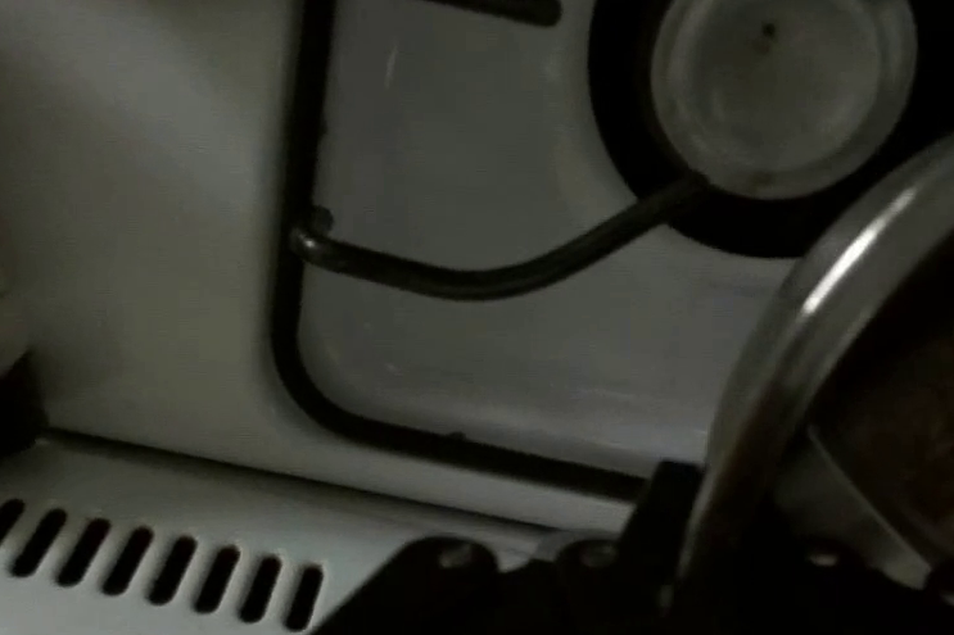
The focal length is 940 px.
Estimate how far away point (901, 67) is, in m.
0.222
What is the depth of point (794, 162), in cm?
23.1
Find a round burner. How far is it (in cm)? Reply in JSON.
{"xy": [783, 62], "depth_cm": 22.3}
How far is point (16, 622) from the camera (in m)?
0.215
